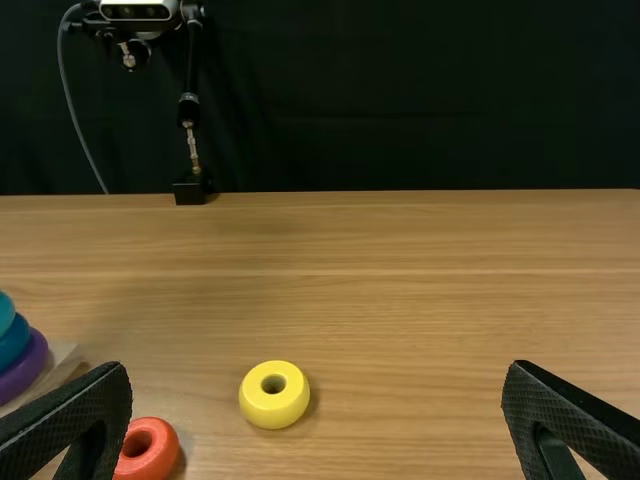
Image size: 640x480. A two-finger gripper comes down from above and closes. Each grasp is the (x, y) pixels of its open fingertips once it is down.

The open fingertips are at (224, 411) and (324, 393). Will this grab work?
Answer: Yes

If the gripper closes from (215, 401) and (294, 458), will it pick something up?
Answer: No

